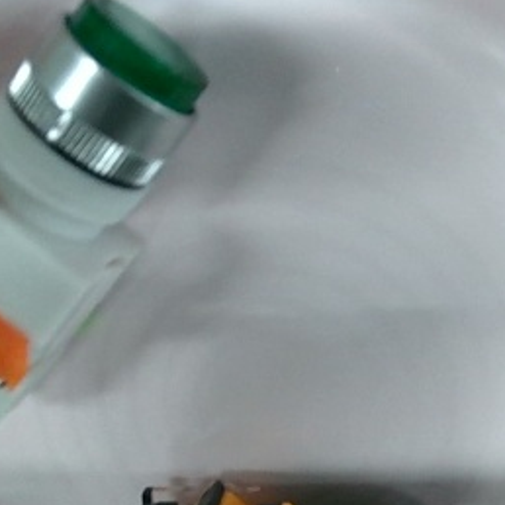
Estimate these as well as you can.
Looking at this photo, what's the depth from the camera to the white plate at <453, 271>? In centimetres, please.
The camera is separated from the white plate at <453, 271> by 14.1cm.
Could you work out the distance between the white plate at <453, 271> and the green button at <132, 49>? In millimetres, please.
distance from the white plate at <453, 271> to the green button at <132, 49> is roughly 67mm
